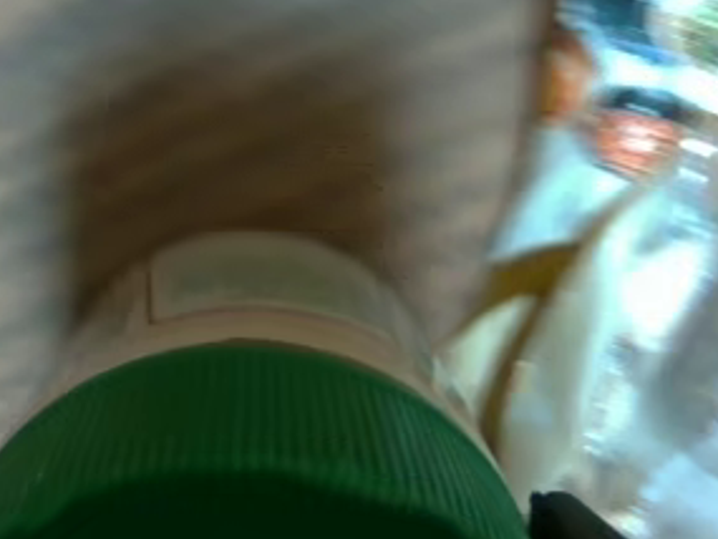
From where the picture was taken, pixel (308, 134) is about 14.0 cm away.
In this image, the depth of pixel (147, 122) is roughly 13.6 cm.
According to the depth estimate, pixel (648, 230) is 15.1 cm from the camera.
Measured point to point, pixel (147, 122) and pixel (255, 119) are 1.9 cm apart.
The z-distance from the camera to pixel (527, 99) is 14.4 cm.
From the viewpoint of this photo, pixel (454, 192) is 14.7 cm away.
